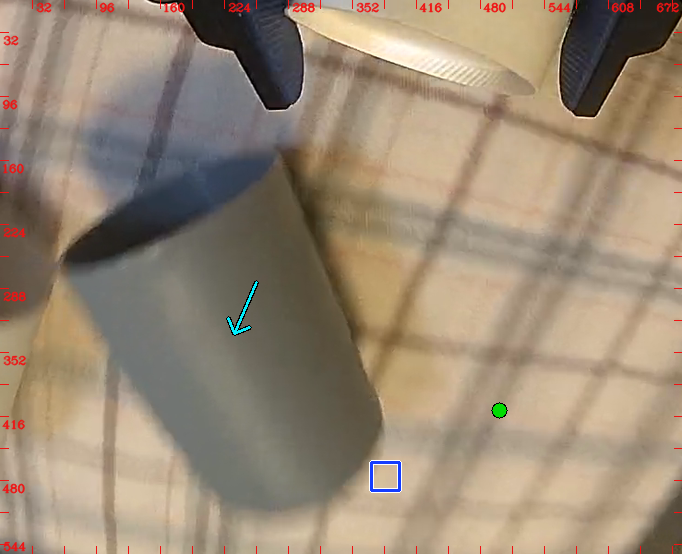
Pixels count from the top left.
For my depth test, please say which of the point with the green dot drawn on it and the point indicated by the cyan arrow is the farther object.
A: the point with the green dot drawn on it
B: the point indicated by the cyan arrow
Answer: A
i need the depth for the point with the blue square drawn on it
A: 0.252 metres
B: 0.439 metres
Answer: A
